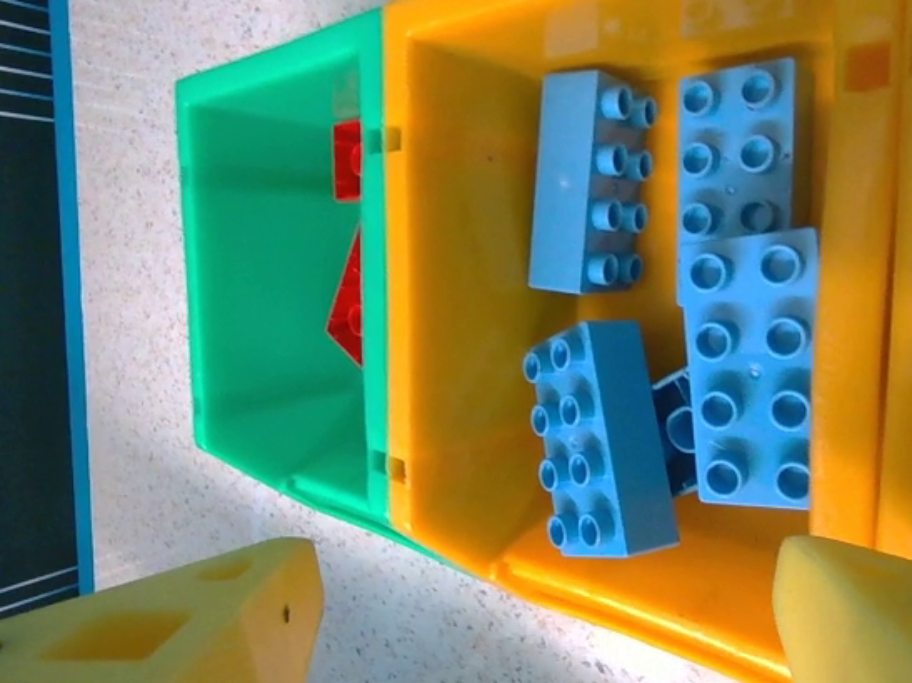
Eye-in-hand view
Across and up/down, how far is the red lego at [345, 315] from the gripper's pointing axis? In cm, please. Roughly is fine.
You'd move 8 cm left and 5 cm down.
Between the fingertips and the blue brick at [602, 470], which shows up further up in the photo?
The blue brick at [602, 470] is further up in the photo.
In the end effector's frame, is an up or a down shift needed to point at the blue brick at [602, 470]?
It's down.
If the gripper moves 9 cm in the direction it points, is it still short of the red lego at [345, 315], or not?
yes
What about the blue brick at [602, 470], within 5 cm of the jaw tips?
no
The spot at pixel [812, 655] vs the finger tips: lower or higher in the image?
In the image, the spot at pixel [812, 655] appears lower than the finger tips.
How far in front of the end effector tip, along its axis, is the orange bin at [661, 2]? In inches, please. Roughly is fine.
3 in more.
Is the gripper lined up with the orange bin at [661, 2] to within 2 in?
no
